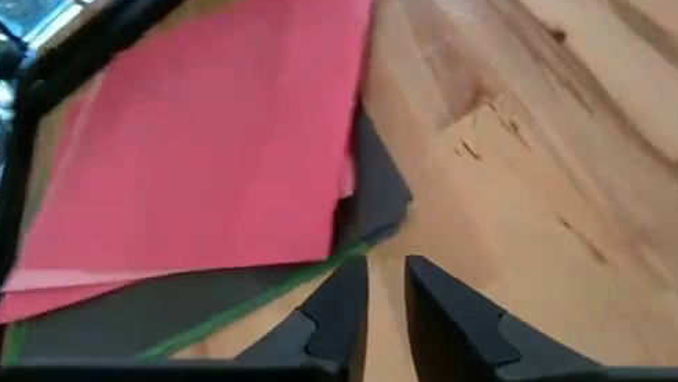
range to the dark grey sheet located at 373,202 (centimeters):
23.5
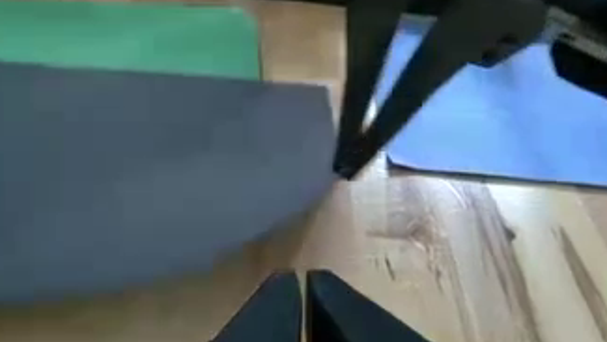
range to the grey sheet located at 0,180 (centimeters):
29.4
